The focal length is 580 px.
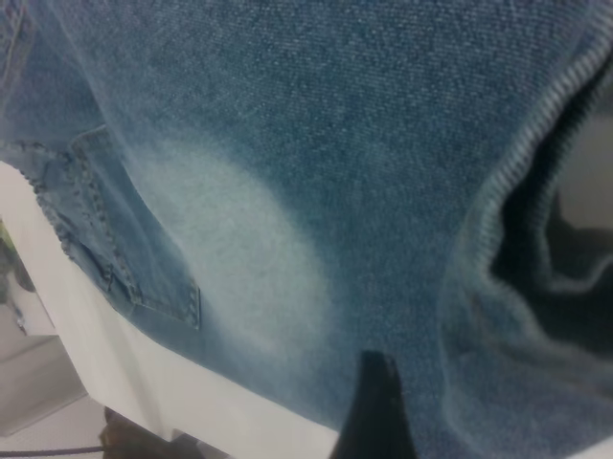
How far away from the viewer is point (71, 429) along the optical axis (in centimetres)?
208.0

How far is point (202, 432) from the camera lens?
1.357 feet

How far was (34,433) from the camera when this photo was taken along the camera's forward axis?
2047 mm
